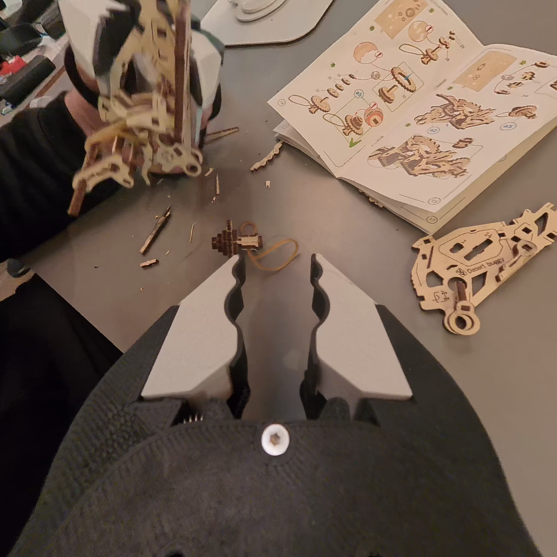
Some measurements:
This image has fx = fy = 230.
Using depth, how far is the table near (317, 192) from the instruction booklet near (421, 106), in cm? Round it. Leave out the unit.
11
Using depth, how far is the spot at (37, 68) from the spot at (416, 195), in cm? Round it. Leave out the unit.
81
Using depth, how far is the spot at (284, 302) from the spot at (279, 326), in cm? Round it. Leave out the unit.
2
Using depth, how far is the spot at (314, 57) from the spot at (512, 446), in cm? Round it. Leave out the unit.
37
